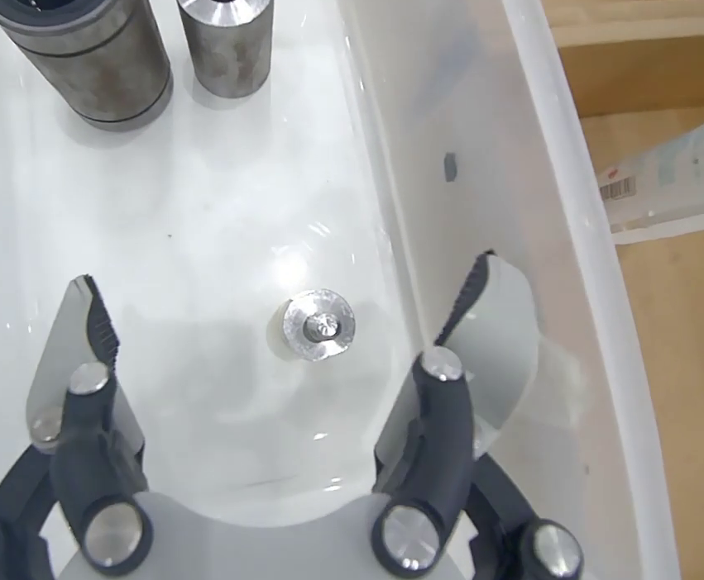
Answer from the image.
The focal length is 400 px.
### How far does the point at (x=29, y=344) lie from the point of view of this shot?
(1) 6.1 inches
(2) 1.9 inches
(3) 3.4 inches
(1) 6.1 inches

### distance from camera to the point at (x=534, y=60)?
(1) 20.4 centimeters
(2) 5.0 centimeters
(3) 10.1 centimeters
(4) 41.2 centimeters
(3) 10.1 centimeters

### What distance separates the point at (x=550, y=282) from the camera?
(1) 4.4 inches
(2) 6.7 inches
(1) 4.4 inches

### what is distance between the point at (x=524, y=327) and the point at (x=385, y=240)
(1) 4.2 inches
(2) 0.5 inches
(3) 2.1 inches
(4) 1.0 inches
(1) 4.2 inches

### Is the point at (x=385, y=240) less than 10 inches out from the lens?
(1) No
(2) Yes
(2) Yes

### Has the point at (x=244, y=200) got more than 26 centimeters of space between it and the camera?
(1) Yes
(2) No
(2) No

